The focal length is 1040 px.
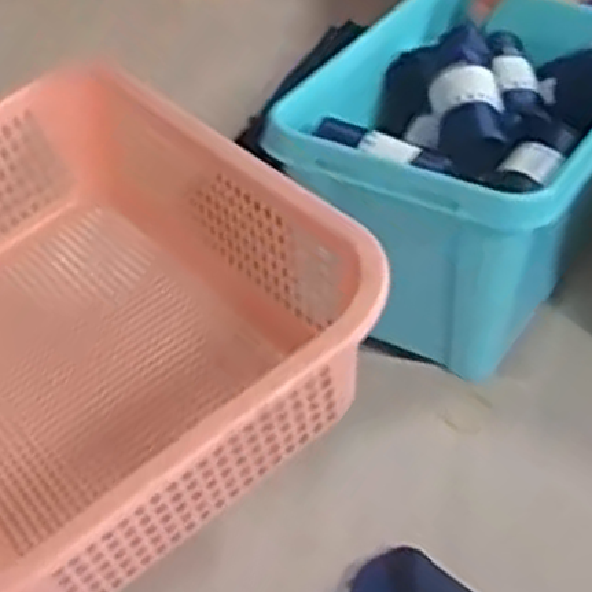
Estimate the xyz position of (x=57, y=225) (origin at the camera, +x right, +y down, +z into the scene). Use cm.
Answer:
(-18.5, -5.5, 80.2)

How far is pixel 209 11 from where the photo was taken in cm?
118.4

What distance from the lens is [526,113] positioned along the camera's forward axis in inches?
29.14

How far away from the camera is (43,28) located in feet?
3.755

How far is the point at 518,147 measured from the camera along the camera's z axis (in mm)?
718

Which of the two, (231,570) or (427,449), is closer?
(231,570)

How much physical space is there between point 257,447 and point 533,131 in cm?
31.9

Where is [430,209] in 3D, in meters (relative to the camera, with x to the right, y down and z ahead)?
(0.081, -0.052, 0.645)

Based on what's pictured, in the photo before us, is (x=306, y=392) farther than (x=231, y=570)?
No

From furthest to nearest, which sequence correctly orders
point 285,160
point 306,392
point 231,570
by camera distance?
1. point 285,160
2. point 231,570
3. point 306,392

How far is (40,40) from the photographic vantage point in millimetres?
1124

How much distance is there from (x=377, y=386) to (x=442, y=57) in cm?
23.5

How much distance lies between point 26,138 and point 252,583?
1.249 feet

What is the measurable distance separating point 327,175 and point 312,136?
0.026 metres

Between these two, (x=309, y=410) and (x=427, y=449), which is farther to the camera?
(x=427, y=449)

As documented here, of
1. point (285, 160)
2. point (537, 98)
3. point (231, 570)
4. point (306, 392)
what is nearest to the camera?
point (306, 392)

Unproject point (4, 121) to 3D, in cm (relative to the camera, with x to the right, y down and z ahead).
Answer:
(-21.6, -13.0, 76.9)

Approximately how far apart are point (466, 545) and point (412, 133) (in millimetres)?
291

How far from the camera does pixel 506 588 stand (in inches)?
24.52

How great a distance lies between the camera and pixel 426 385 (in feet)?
2.362

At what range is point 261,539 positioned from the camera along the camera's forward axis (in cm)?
63.6

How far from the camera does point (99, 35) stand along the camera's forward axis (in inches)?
44.79

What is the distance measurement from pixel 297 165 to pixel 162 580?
0.273 m
